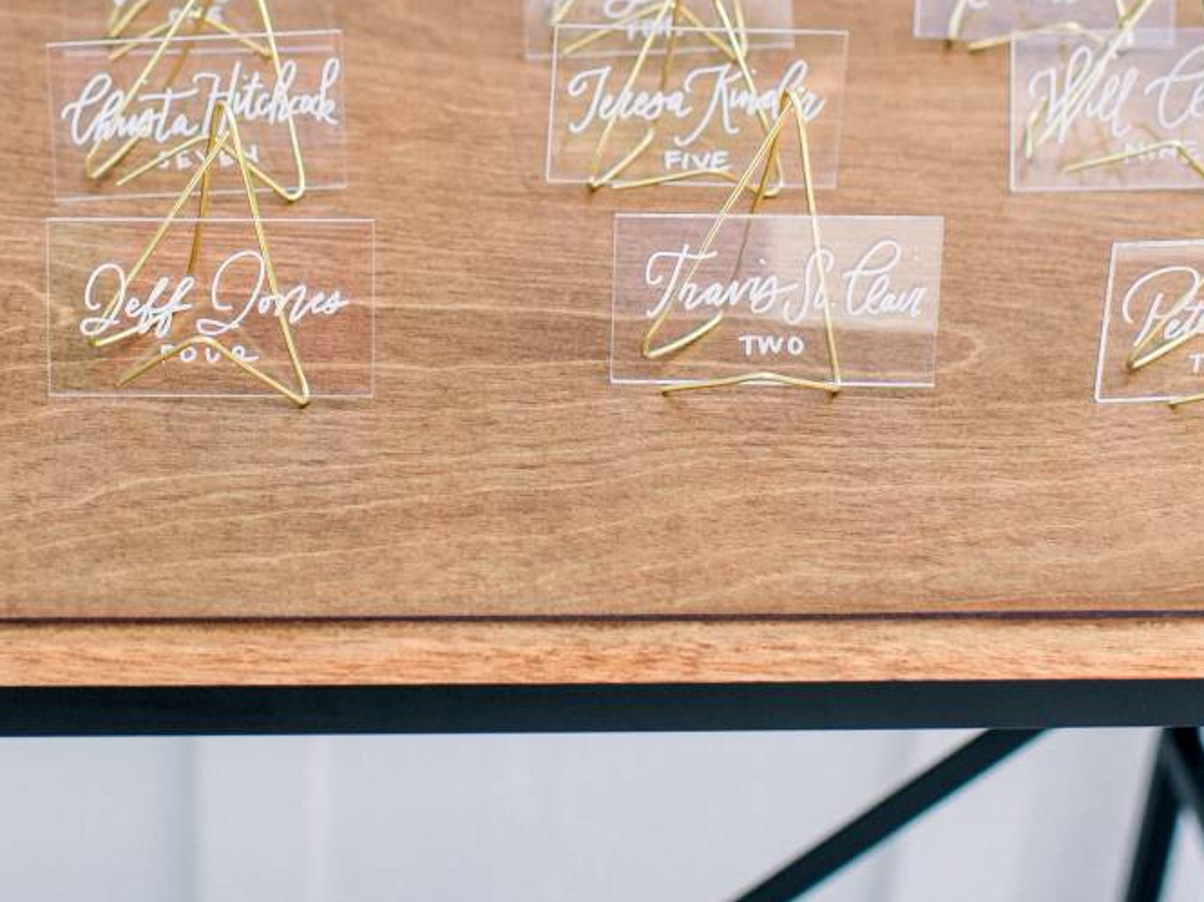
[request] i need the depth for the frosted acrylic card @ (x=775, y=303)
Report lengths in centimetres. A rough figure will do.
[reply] roughly 88 centimeters
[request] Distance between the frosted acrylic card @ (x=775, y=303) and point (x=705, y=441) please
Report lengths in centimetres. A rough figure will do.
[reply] roughly 5 centimeters
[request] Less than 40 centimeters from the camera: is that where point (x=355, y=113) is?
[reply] nope
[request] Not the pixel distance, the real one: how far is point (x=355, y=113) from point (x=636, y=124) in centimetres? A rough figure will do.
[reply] roughly 8 centimeters
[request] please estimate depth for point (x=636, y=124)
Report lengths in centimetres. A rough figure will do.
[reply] roughly 95 centimeters
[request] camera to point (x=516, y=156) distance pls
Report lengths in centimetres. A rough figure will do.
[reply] roughly 96 centimeters
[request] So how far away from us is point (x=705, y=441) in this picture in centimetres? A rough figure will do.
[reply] roughly 86 centimeters
